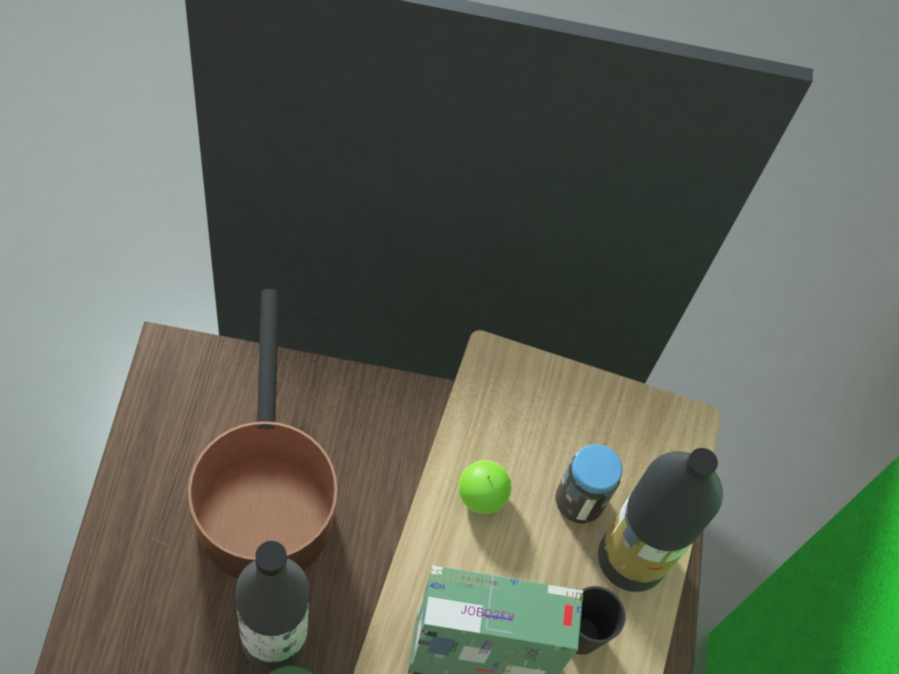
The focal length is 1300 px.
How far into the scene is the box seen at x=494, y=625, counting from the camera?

Roughly 4.4 feet

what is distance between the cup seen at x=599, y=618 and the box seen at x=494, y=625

Roughly 0.8 feet

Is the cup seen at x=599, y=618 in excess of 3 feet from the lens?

Yes

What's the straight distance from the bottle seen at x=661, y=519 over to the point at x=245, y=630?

Roughly 1.5 feet

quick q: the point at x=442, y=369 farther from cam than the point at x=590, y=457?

Yes

